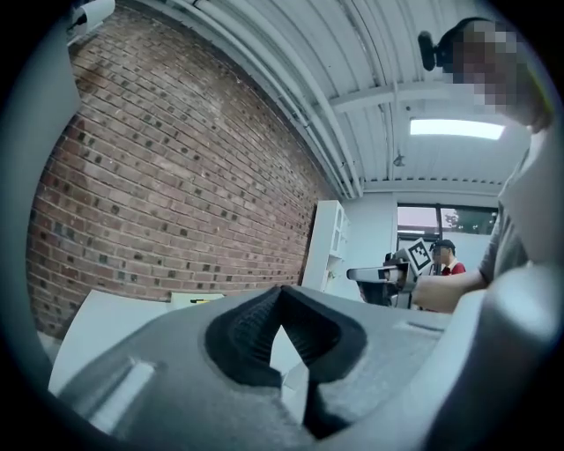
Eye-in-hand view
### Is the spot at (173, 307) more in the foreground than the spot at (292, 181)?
Yes

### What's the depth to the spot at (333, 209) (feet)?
5.0ft

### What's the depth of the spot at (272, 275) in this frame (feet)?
3.9ft

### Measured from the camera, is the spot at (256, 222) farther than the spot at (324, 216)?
No

